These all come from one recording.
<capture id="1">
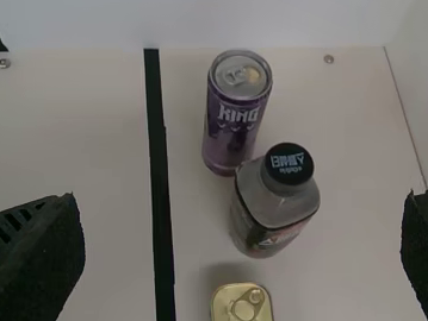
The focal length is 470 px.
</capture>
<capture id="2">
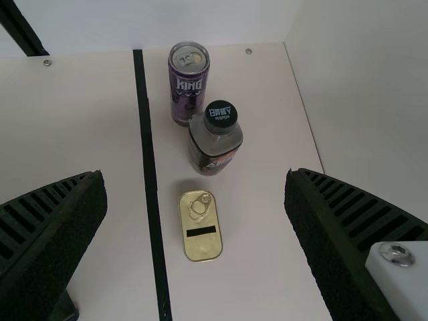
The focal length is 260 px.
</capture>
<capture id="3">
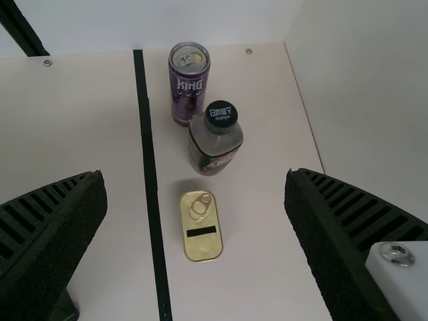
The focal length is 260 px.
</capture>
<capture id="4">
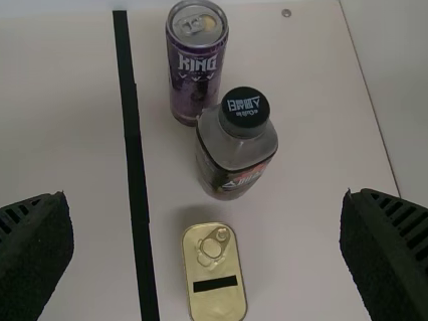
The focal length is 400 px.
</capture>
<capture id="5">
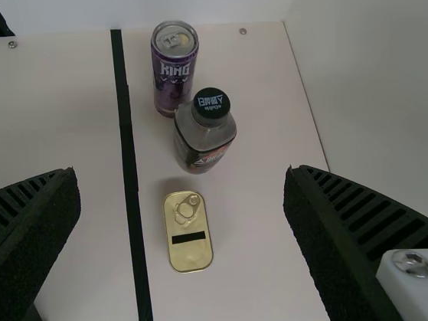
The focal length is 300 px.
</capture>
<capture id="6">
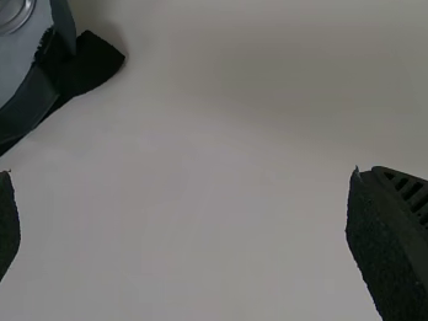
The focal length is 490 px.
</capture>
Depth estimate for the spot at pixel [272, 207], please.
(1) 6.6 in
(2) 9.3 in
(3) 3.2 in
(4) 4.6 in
(2)
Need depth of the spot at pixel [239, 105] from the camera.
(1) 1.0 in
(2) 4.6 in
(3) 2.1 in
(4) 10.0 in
(4)
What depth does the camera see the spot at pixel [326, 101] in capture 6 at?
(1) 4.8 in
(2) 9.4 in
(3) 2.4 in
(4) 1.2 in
(2)
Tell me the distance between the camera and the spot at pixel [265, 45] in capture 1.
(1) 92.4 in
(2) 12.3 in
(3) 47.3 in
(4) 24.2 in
(4)
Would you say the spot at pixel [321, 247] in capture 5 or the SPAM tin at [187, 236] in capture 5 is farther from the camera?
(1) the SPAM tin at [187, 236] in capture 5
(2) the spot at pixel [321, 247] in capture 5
(1)
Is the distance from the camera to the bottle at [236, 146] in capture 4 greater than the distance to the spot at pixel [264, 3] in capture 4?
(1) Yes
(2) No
(2)
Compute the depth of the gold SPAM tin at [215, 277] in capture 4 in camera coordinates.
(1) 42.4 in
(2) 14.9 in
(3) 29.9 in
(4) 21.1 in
(2)
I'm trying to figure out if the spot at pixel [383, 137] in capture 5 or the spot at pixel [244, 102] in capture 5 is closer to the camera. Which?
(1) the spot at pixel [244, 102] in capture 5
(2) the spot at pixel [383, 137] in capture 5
(2)
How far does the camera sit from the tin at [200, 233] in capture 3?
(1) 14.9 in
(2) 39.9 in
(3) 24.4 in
(1)
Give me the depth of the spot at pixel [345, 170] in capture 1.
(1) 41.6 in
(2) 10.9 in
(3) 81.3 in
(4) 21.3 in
(4)
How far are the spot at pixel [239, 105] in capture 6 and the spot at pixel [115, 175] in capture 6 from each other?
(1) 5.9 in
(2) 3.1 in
(2)
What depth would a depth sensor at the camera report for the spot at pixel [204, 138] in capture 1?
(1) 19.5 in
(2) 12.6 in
(1)
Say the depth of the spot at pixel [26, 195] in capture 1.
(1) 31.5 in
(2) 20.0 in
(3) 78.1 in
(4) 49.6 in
(2)
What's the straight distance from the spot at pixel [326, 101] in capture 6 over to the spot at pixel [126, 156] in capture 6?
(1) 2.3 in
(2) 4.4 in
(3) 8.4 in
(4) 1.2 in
(2)
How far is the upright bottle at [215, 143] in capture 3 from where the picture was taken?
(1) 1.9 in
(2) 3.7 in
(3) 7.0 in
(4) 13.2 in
(4)
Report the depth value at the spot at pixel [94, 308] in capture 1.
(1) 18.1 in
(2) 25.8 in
(1)
